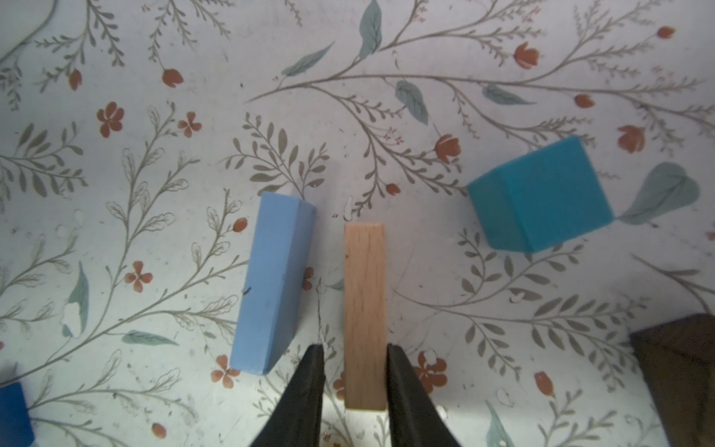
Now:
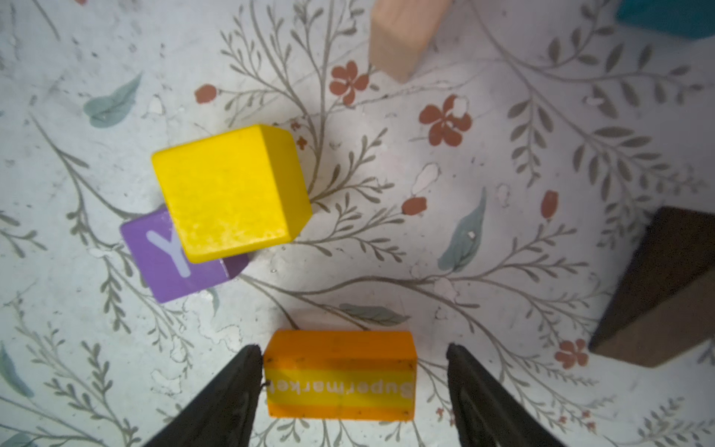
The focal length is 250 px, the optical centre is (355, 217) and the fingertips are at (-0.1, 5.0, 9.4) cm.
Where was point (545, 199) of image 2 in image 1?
[538, 382]
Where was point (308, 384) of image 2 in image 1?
out of view
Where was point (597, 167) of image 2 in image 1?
[556, 335]
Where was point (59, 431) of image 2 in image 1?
out of view
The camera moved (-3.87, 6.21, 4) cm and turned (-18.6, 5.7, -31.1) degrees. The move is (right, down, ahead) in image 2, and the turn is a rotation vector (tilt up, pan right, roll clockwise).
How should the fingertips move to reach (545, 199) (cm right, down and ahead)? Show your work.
Match in image 1: (538, 382)
Lens distortion: small
Corrected for the turn = (538, 382) rotated by (18.6, -5.7, 31.1) degrees = (409, 329)
Parallax in x = 409 − 545 = -136 px
Pixels from centre = 409 − 355 = 54 px
Depth = (focal length × move right − pixels from centre × move ahead) ÷ parallax = (250 × (-3.87) − 54 × 4) ÷ (-136) = (-967.5 − 216) ÷ (-136) = -1183.5 ÷ (-136) = 8.7 cm
Right of the camera = (x − centre x) × depth ÷ focal length = (545 − 355) × 8.7 ÷ 250 = 6.6 cm
Down from the camera = (y − centre y) × depth ÷ focal length = (199 − 217) × 8.7 ÷ 250 = -0.6 cm
Offset = (right, down, depth) − fingertips = (6.6, -0.6, 8.7) − (-0.1, 5.0, 9.4) = (6.7, -5.6, -0.7) cm
Between the fingers? no
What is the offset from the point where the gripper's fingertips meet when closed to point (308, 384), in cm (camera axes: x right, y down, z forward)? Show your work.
Match in image 1: out of view, so can't triangulate
Depth by eye ≈ 9.4 cm
Right of the camera ≈ -1.8 cm
Down from the camera ≈ 5.9 cm
Offset = (right, down, depth) − fingertips = (-1.8, 5.9, 9.4) − (-0.1, 5.0, 9.4) = (-1.7, 0.9, 0.0) cm
Between the fingers? yes
